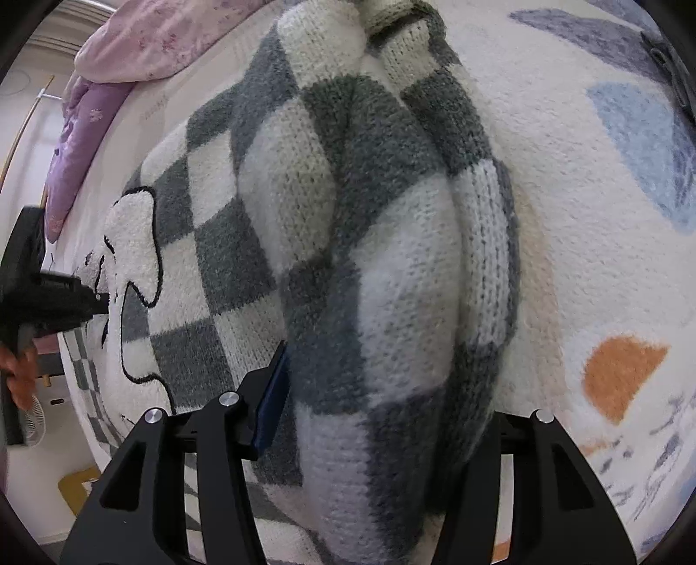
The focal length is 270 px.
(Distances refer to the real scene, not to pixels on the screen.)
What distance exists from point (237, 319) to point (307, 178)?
8.8 cm

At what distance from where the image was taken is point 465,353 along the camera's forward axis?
7.0cm

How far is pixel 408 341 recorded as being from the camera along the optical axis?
0.066m

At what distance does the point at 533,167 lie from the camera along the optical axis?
0.097 metres

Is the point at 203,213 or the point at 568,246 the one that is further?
the point at 203,213

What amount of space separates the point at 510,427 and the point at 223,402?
93 mm

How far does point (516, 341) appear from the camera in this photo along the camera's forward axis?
10.3 centimetres

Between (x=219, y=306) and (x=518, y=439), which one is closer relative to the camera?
(x=518, y=439)

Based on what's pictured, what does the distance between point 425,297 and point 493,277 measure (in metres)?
0.023

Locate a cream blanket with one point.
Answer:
(587, 226)

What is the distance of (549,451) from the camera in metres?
0.048

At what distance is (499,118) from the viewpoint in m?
0.101

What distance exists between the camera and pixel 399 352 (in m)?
0.065

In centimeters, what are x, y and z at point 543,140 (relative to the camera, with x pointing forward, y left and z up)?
(9.3, -9.8, 7.3)

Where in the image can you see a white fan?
[35, 420]

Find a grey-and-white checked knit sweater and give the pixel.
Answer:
(270, 209)

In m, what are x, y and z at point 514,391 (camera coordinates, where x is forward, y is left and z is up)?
(0.103, -0.080, -0.050)

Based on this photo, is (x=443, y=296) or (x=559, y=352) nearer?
(x=443, y=296)

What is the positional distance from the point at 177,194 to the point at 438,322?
0.633ft

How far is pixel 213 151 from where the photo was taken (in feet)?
0.498
